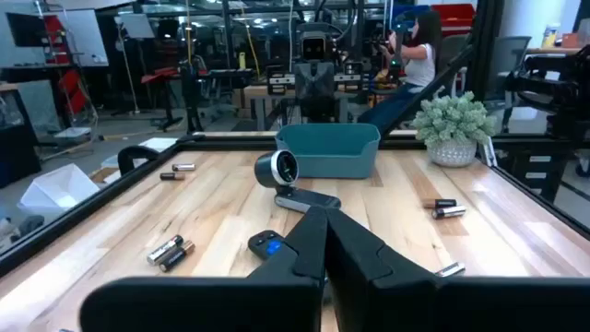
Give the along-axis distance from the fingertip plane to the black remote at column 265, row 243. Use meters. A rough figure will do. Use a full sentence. The approach-axis offset between the TCP and the black remote at column 265, row 243 is 0.22 m.
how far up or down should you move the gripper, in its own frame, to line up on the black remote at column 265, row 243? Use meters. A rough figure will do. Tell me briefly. Move 0.16 m down.
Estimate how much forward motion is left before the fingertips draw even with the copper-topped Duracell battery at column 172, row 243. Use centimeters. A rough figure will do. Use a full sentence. Only counting the approach direction, the copper-topped Duracell battery at column 172, row 243 is forward of the fingertip plane by 23 cm.
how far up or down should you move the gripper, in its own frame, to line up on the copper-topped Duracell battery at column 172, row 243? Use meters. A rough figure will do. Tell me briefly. It's 0.17 m down in the gripper's frame.
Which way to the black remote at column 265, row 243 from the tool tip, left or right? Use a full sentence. Measured against the claw, the black remote at column 265, row 243 lies left.
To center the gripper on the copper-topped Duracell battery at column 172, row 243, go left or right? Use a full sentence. For alignment with the copper-topped Duracell battery at column 172, row 243, the direction of travel is left.
